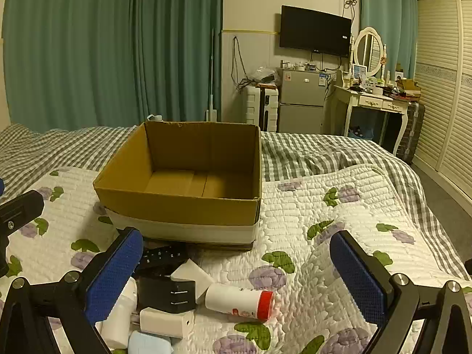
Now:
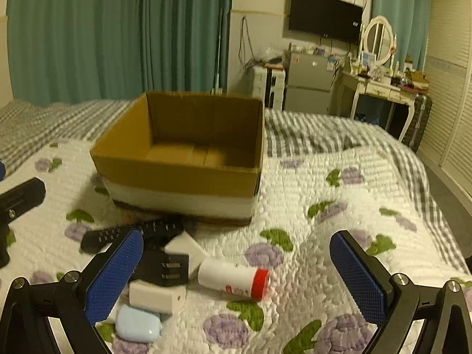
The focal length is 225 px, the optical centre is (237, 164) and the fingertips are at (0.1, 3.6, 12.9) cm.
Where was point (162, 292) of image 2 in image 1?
[172, 318]
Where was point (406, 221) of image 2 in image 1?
[404, 235]
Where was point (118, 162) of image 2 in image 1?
[120, 194]
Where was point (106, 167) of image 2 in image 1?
[109, 198]
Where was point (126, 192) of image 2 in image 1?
[130, 223]
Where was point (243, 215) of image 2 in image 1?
[245, 241]
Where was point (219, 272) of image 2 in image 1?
[225, 296]
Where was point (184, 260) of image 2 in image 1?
[191, 287]
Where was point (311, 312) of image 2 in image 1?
[314, 329]
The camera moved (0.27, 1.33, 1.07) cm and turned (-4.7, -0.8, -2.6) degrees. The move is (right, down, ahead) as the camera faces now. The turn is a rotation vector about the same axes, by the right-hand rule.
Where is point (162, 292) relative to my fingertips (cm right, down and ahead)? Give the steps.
In image 1: (172, 318)
Lens distortion: too large to triangulate
Depth by eye ≈ 19.4 cm
Right of the camera ≈ -7.7 cm
Down from the camera ≈ 13.1 cm
From the fingertips = (right, down, depth) - fingertips = (-7.7, 13.1, 19.4) - (0.1, 3.6, 12.9) = (-7.8, 9.5, 6.5) cm
Between the fingers? no
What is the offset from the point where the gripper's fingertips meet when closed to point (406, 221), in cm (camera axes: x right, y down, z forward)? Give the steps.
In image 1: (404, 235)
Lens distortion: too large to triangulate
Depth by eye ≈ 24.2 cm
Right of the camera ≈ 23.8 cm
Down from the camera ≈ 8.0 cm
From the fingertips = (right, down, depth) - fingertips = (23.8, 8.0, 24.2) - (0.1, 3.6, 12.9) = (23.7, 4.4, 11.3) cm
Between the fingers? no
